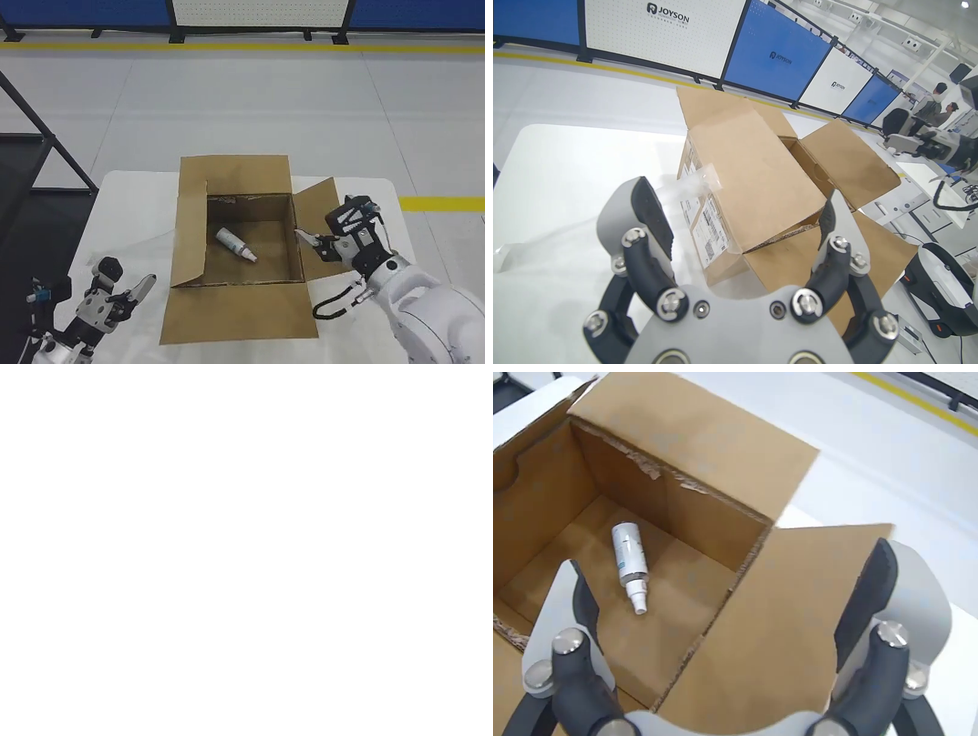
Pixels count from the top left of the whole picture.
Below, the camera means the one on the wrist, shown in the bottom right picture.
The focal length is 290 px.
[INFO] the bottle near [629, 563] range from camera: 39 centimeters
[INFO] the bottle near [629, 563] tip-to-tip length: 13 centimeters
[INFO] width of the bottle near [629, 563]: 4 centimeters
